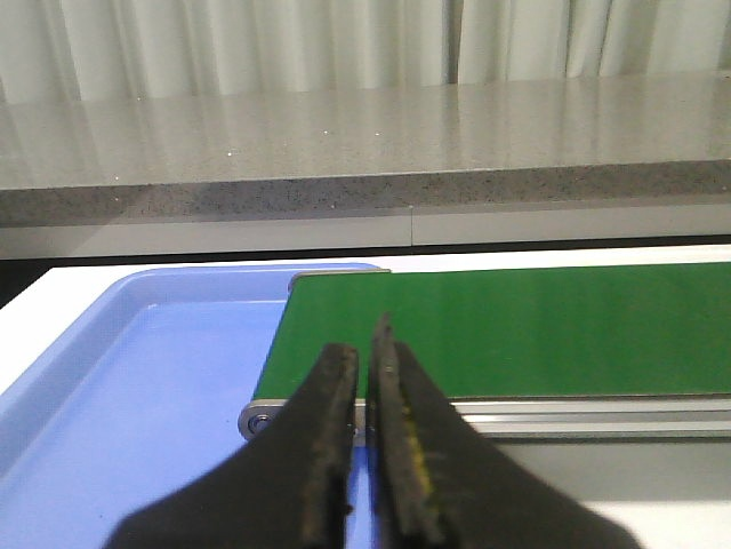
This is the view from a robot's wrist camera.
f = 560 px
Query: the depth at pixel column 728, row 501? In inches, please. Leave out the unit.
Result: 12.2
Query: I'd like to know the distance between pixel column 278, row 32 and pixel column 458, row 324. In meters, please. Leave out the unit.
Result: 0.887
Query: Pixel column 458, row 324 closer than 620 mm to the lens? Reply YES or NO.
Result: YES
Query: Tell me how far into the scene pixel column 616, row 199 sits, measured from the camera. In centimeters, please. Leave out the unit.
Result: 58.6
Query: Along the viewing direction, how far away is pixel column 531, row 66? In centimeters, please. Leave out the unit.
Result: 109.2
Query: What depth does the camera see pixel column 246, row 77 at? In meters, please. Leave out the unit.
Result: 1.129
